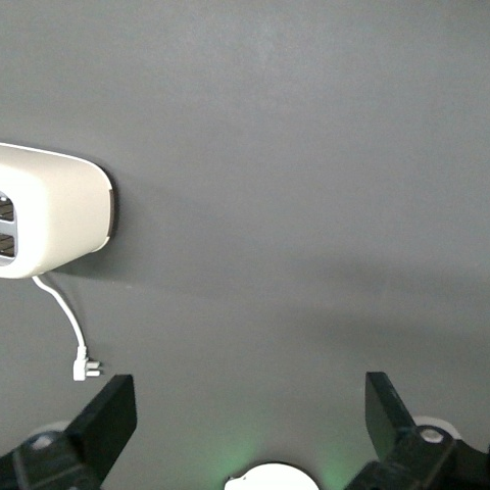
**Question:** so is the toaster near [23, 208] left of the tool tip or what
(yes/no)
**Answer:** Yes

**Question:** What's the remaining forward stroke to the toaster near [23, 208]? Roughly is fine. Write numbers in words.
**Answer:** Ten inches

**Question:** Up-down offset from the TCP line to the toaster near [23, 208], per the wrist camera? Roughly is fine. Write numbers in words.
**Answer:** Up: three inches

